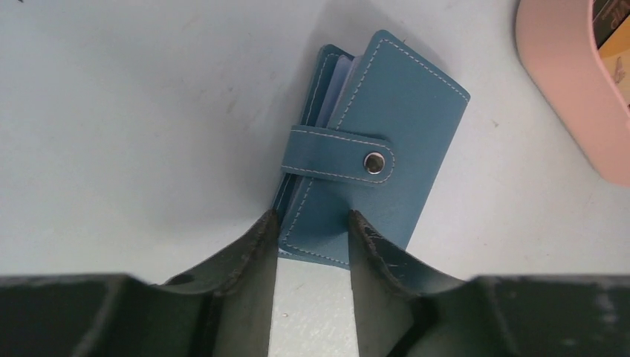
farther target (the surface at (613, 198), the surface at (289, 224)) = surface at (613, 198)
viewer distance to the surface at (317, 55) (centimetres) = 14.8
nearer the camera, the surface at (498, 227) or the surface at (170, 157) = surface at (170, 157)
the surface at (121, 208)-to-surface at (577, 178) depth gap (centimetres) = 10.0
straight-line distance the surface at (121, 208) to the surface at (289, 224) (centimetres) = 7.0
